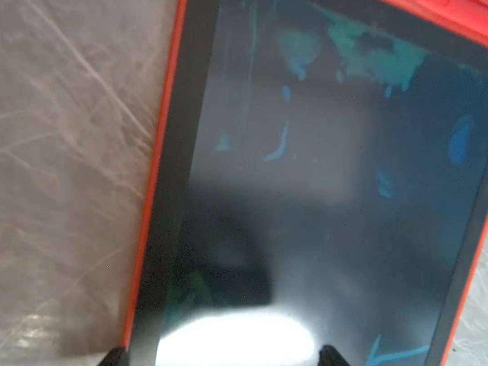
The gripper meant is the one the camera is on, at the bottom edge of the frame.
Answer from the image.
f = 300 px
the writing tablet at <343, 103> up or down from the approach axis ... up
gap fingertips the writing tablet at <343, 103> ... 9.0 centimetres
